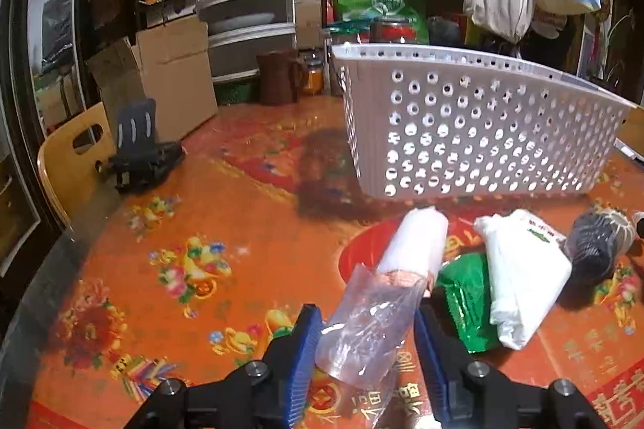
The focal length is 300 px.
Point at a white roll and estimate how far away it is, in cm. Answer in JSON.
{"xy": [417, 239], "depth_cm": 17.6}
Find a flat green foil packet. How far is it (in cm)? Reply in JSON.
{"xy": [465, 301], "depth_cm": 15.1}
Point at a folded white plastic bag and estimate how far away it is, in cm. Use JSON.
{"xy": [522, 277], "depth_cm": 14.6}
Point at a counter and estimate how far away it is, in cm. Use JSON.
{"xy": [191, 220], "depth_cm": 23.7}
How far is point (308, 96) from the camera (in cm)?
57.2
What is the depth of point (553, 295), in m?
0.141
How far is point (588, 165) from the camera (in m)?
0.233
